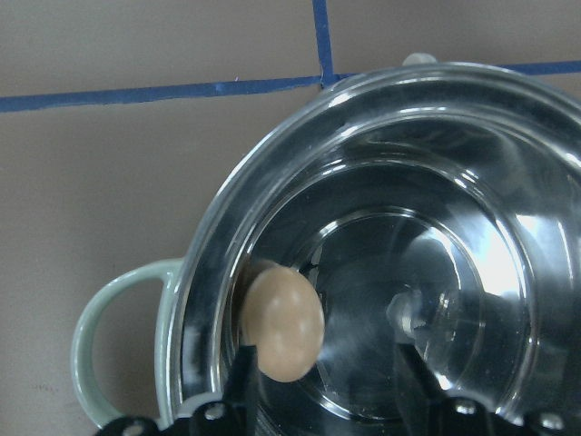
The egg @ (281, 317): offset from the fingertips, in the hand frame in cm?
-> Left 1.8 cm, up 0.2 cm, forward 5.2 cm
